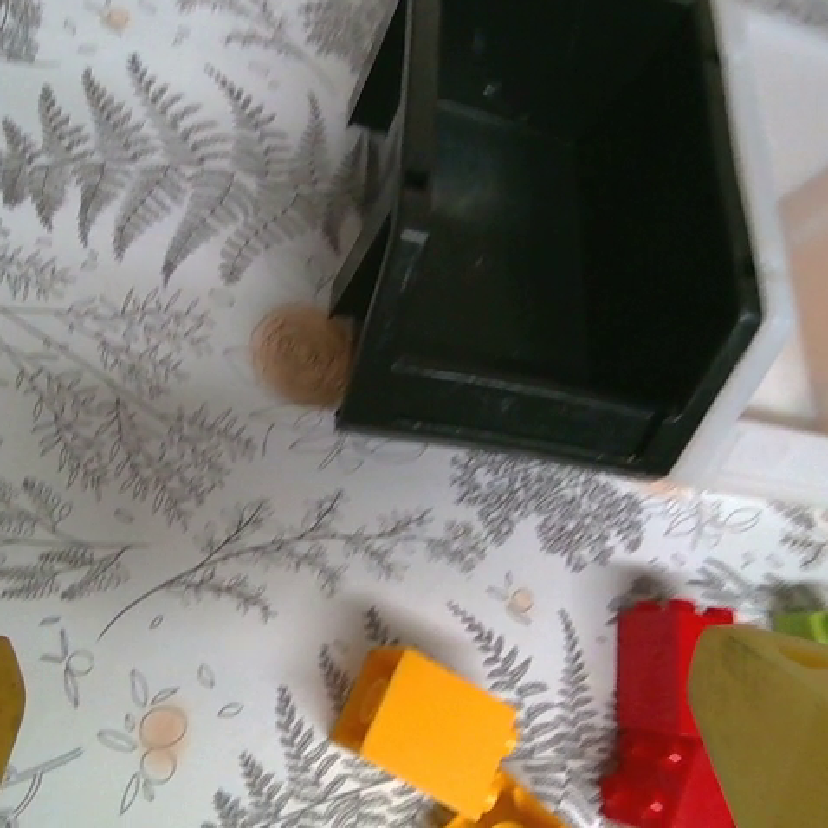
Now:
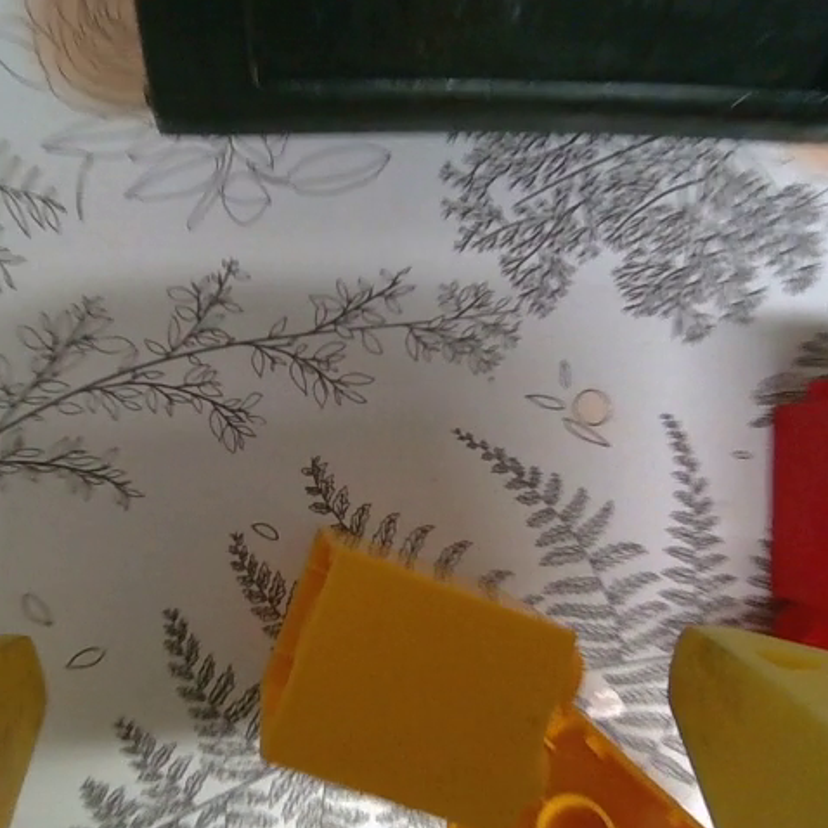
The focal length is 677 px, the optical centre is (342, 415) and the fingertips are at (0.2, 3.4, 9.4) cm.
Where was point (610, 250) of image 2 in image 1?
[535, 514]
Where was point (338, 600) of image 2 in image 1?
[404, 673]
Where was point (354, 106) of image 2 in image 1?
[428, 432]
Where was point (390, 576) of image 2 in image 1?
[429, 664]
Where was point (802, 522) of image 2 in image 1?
[635, 682]
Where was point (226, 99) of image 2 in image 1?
[368, 416]
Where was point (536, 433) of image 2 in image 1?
[491, 611]
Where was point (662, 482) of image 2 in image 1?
[558, 649]
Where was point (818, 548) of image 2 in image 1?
[639, 694]
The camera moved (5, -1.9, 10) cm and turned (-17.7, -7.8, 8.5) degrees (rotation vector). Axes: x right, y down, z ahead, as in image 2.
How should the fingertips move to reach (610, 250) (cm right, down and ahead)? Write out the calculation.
In image 1: (535, 514)
Lens distortion: small
Corrected for the turn = (535, 514) rotated by (17.7, 7.8, -8.5) degrees = (640, 264)
Shift in x = 640 - 610 = 30 px
Pixels from centre = 640 - 342 = 298 px
Depth = (focal length × move right - pixels from centre × move ahead) / shift = (677 × 5 - 298 × 10) / 30 = (3385 - 2980) / 30 = 405 / 30 = 13.5 cm
Right of the camera = (x - centre x) × depth / focal length = (610 - 342) × 13.5 / 677 = 5.3 cm
Down from the camera = (y - centre y) × depth / focal length = (250 - 415) × 13.5 / 677 = -3.3 cm
Offset = (right, down, depth) - fingertips = (5.3, -3.3, 13.5) - (0.2, 3.4, 9.4) = (5.1, -6.7, 4.1) cm
Between the fingers? no
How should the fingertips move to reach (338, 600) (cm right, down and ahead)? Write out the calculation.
In image 1: (404, 673)
Lens distortion: small
Corrected for the turn = (404, 673) rotated by (17.7, 7.8, -8.5) degrees = (513, 438)
Shift in x = 513 - 338 = 175 px
Pixels from centre = 513 - 342 = 171 px
Depth = (focal length × move right - pixels from centre × move ahead) / shift = (677 × 5 - 171 × 10) / 175 = (3385 - 1710) / 175 = 1675 / 175 = 9.6 cm
Right of the camera = (x - centre x) × depth / focal length = (338 - 342) × 9.6 / 677 = -0.1 cm
Down from the camera = (y - centre y) × depth / focal length = (600 - 415) × 9.6 / 677 = 2.6 cm
Offset = (right, down, depth) - fingertips = (-0.1, 2.6, 9.6) - (0.2, 3.4, 9.4) = (-0.3, -0.8, 0.2) cm
Between the fingers? maybe
